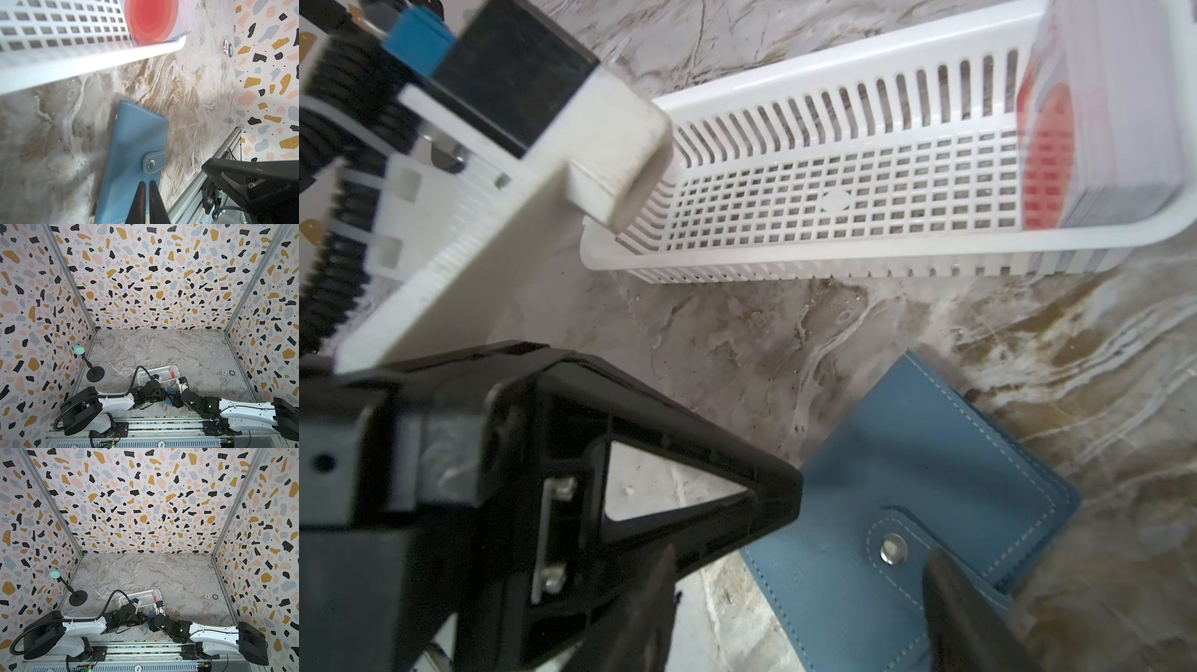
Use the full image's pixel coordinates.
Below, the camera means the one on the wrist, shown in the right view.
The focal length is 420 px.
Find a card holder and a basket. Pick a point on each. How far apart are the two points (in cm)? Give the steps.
Card holder: at (909, 457), depth ≈ 15.6 cm
Basket: at (794, 95), depth ≈ 21.7 cm
Offset in the image plane ≈ 16.5 cm
Depth offset = 21.7 − 15.6 = 6.1 cm
Total distance = √(offset in the image plane² + depth offset²) = √(16.5² + 6.1²) = 17.6 cm
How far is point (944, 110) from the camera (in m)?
0.21
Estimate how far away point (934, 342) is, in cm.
18.1
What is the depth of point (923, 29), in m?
0.18
